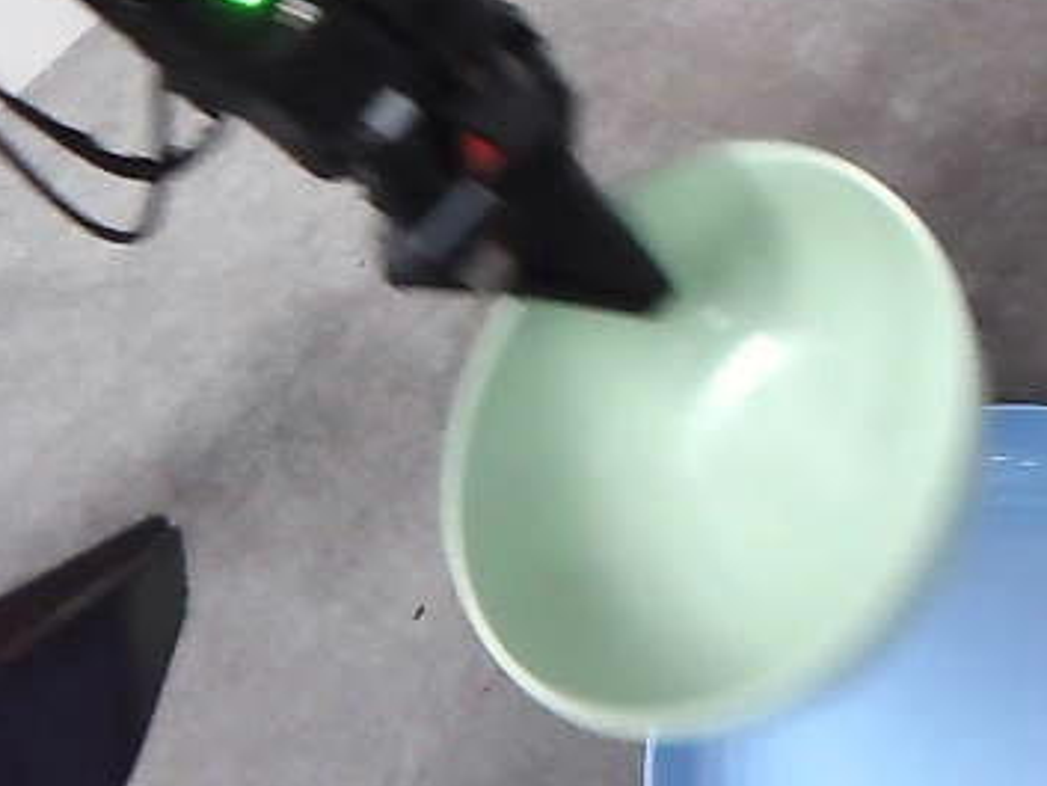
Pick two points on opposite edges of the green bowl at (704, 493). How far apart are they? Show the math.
True span ≈ 14.1 cm
Edges: (489, 647), (938, 250)
Span in the image = sqrt((938 - 489)^2 + (647 - 250)^2) = 599 px
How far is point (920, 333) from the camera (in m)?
0.316
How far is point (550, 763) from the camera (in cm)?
42.1
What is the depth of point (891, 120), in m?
0.546
